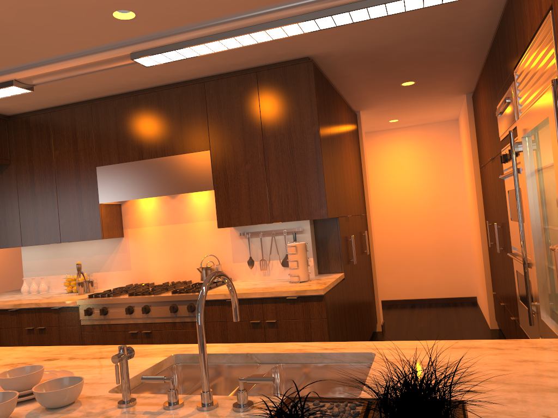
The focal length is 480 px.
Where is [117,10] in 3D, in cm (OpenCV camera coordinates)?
(-86, -107, 259)

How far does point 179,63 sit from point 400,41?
5.26 ft

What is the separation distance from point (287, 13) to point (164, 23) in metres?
1.95

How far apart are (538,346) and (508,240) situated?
244 centimetres

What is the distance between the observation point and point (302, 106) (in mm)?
3590

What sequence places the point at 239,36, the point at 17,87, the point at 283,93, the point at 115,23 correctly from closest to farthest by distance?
the point at 239,36 → the point at 17,87 → the point at 115,23 → the point at 283,93

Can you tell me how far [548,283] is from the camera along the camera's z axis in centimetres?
252

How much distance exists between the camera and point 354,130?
5346 millimetres

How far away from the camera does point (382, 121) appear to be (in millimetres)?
6481

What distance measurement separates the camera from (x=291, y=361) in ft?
5.59

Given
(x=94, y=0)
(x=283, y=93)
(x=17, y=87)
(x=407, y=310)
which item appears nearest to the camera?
(x=17, y=87)

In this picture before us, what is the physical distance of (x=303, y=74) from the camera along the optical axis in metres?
3.59

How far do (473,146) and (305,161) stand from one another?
2.62 metres

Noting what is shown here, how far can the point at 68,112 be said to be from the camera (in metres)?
4.23

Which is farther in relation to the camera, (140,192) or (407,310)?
(407,310)

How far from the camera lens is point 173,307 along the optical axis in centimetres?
348

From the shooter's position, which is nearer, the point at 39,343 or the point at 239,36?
the point at 239,36

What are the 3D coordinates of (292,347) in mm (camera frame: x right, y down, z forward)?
(49, 509, 1773)

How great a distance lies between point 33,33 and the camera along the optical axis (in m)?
2.78

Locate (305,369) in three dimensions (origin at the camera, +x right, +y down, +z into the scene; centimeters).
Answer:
(9, 56, 169)

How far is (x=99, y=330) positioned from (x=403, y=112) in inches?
170

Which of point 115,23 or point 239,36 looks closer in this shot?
point 239,36

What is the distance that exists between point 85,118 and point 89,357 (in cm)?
281
